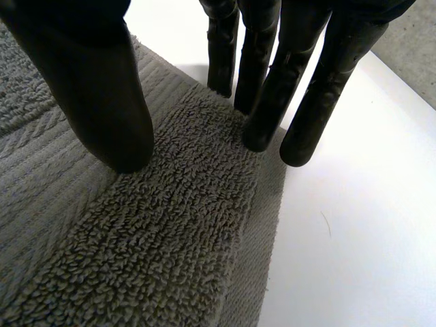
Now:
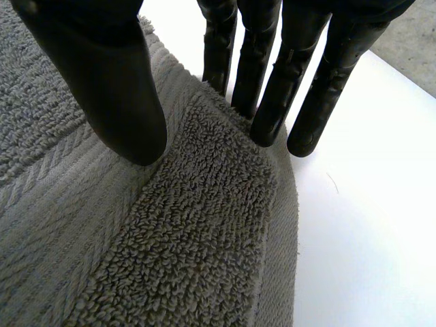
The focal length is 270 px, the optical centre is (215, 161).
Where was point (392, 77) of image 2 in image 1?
[411, 101]
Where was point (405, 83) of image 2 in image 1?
[424, 109]
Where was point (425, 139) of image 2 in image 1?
out of view
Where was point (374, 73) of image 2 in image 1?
[392, 95]
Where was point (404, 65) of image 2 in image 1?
[425, 89]
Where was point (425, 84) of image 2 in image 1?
out of view
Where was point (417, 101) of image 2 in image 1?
[435, 129]
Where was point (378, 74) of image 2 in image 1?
[396, 96]
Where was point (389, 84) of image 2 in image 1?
[406, 109]
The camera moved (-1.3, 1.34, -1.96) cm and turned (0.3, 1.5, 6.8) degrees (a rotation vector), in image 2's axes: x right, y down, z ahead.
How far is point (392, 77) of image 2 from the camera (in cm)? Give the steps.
In image 1: (411, 101)
Lens distortion: small
Corrected for the turn = (411, 101) rotated by (-0.3, -1.5, -6.8) degrees = (392, 82)
Parallax in y = 82 − 77 = 5 px, too small to triangulate
Estimated depth ≈ 44.3 cm
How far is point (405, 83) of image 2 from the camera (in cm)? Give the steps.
In image 1: (424, 109)
Lens distortion: small
Corrected for the turn = (424, 109) rotated by (-0.3, -1.5, -6.8) degrees = (405, 88)
Parallax in y = 88 − 83 = 5 px, too small to triangulate
Estimated depth ≈ 44.8 cm
